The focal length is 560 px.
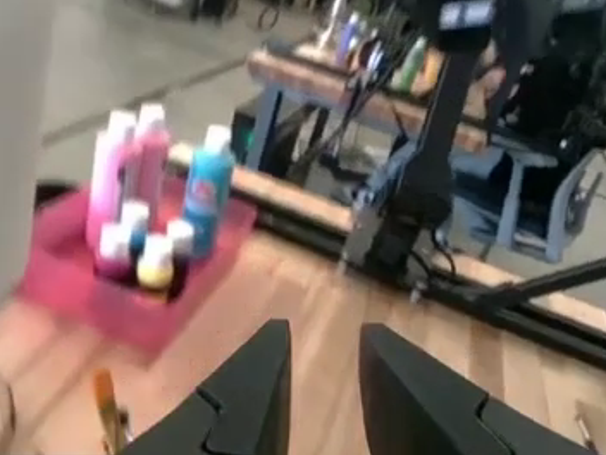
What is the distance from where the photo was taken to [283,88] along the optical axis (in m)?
1.858

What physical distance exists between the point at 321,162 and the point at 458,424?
2.838 m

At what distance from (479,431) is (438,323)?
701 millimetres

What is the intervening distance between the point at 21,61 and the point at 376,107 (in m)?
1.624

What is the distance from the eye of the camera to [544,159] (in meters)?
1.781

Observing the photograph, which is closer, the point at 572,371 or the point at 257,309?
the point at 257,309

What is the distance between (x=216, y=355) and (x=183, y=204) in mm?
197

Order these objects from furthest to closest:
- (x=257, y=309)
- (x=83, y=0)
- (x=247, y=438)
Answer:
(x=83, y=0) → (x=257, y=309) → (x=247, y=438)

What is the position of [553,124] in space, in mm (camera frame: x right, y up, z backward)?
(757, 308, -1742)

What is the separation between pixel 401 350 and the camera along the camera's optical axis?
3.54 inches

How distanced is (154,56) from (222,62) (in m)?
0.636

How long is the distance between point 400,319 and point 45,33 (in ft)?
1.838

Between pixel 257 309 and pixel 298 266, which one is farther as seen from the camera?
pixel 298 266

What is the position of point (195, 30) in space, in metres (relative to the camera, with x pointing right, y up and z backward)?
(-1.044, 1.894, -5.432)

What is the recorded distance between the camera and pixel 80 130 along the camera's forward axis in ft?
9.956

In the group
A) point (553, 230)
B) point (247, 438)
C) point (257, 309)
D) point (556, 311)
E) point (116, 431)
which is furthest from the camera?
point (553, 230)

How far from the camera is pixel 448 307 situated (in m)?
0.781

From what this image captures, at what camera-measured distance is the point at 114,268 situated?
52.7 cm

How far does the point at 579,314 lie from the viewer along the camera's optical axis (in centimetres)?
84.9

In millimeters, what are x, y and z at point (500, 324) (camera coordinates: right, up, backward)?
(269, -134, -770)

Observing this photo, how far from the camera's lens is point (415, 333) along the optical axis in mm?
704

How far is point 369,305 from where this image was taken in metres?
0.728

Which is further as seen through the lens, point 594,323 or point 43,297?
point 594,323
